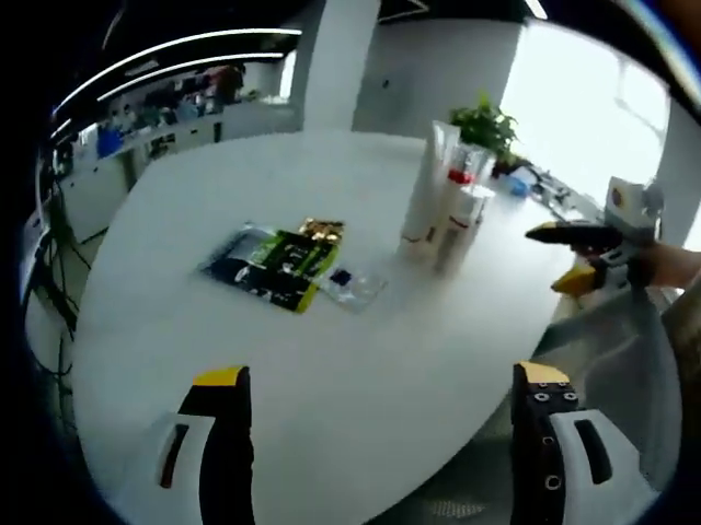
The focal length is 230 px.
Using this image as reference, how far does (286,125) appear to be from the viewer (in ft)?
3.19

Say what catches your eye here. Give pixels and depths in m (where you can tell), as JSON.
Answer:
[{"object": "potted plant", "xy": [490, 123], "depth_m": 0.758}, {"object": "gold sachet", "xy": [321, 229], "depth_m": 0.338}, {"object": "green-black packet", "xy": [274, 263], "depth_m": 0.265}, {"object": "small clear sachet", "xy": [352, 284]}, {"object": "tube", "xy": [423, 186], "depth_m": 0.249}]

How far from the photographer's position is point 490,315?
26.8 centimetres

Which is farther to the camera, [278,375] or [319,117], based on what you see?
[319,117]

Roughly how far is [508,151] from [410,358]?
1.04 metres

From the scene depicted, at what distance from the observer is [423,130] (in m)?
2.41

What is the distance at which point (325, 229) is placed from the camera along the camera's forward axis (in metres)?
0.34

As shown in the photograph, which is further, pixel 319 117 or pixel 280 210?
pixel 319 117

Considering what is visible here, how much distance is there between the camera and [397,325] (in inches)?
9.25

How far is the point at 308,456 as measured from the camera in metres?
0.12

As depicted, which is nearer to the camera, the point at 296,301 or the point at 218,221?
the point at 296,301

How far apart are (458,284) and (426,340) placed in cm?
11.1

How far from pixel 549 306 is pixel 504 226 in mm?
258

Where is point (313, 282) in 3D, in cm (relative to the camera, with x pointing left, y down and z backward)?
(6.6, 1.5, -25.6)

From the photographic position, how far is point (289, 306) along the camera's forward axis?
0.23 metres

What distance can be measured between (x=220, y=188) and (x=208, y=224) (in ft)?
0.49

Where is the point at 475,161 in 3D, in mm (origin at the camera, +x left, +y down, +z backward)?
(-136, -143, -262)

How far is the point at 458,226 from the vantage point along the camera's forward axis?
261 mm
